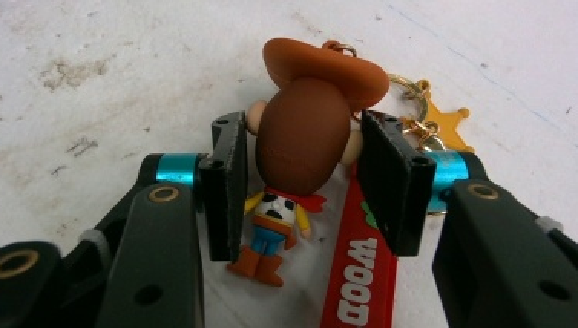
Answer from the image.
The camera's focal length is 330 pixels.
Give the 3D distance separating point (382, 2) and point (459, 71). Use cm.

The distance is about 4.6 cm.

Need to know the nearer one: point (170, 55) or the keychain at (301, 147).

The keychain at (301, 147), it seems.

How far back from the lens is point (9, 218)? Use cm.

Estimated at 9.1 cm.

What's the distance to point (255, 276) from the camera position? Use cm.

The depth is 9.1 cm.

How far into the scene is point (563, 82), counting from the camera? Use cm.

14.7 cm or so.

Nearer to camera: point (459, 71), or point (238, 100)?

I'd say point (238, 100).

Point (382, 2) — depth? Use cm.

Roughly 15.1 cm.

